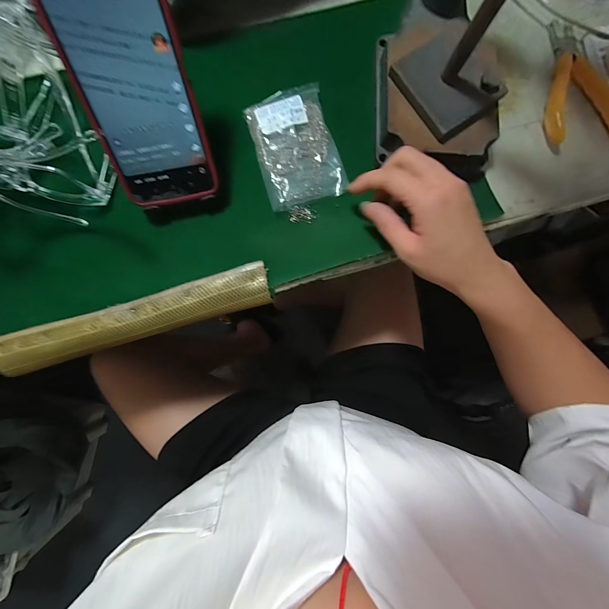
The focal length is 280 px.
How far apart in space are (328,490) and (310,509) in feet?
0.074

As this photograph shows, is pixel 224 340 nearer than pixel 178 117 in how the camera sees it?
No

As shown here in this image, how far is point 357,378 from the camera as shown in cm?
49.3

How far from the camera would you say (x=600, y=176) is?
302 mm

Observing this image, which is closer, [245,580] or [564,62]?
[245,580]

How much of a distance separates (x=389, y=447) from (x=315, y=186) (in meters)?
0.243

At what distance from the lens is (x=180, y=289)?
270 millimetres

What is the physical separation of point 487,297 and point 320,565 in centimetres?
22.3

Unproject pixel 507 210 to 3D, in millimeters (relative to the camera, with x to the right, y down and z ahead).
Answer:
(210, -97, 294)

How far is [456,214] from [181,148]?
9.12 inches

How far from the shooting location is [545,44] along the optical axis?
12.28 inches

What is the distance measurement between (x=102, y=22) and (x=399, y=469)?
0.361 m

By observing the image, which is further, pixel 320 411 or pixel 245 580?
pixel 320 411

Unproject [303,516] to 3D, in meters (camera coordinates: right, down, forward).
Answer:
(-0.001, 0.118, 0.158)

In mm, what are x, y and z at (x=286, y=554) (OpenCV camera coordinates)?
(-9, 131, 149)

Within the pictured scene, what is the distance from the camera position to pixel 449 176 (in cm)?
22.7

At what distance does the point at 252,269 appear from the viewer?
27.6 centimetres

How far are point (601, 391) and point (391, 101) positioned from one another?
0.331 metres

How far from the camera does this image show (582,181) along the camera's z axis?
0.986 ft

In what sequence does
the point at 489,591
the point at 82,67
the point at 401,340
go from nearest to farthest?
the point at 489,591 → the point at 82,67 → the point at 401,340

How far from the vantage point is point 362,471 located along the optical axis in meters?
0.191

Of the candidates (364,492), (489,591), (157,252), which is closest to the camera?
(489,591)

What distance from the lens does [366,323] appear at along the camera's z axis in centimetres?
49.6
